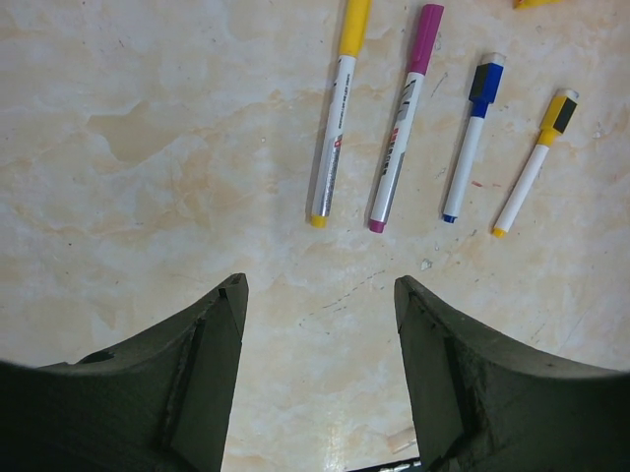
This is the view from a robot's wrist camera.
Operator: Euclidean distance, fingertips → the yellow-capped pen seen at column 335, row 118?
[1] 0.112 m [2] 0.213 m [3] 0.059 m
Robot: 1
Operator: Give me the side offset to the magenta cap seen at column 426, row 34, measured from the fingertips.
[1] 0.060 m left [2] 0.060 m right
Robot: 2
Operator: what's the forward distance to the magenta cap seen at column 426, row 34 from the fingertips along the approach axis
[1] 0.108 m [2] 0.220 m [3] 0.313 m [4] 0.154 m
Robot: 4
